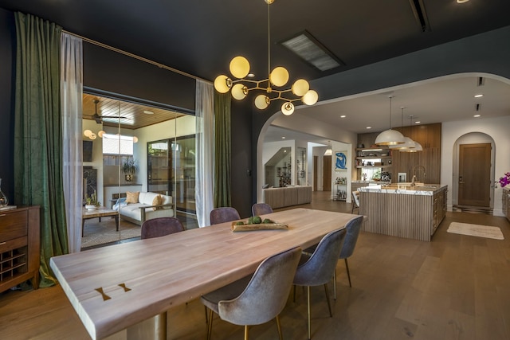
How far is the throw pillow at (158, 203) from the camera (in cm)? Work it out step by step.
Edges: (159, 194), (155, 210)
Physical size: about 32.3 cm
Apparent size = sqrt((159 - 155)^2 + (210 - 194)^2) = 16 px
Focal length: about 240 px
Depth = focal length * physical size / apparent size = 240 * 32.3 / 16 = 484.5 cm
